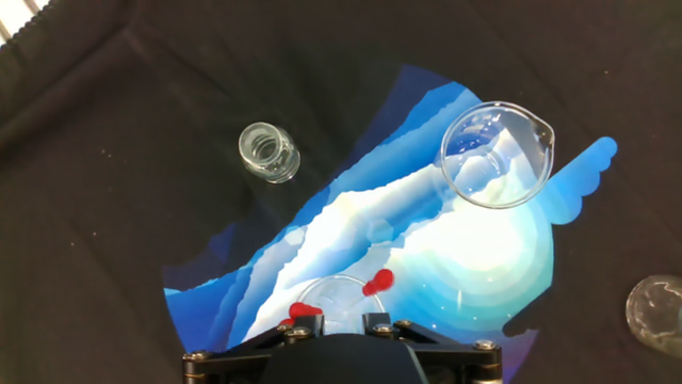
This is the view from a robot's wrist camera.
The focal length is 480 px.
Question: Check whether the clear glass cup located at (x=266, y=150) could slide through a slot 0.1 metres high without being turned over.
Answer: yes

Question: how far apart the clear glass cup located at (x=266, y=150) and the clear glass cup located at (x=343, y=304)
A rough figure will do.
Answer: 0.16 metres

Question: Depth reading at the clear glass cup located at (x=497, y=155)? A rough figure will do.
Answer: 0.45 metres

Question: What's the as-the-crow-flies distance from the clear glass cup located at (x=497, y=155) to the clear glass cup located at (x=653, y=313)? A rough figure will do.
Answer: 0.20 metres

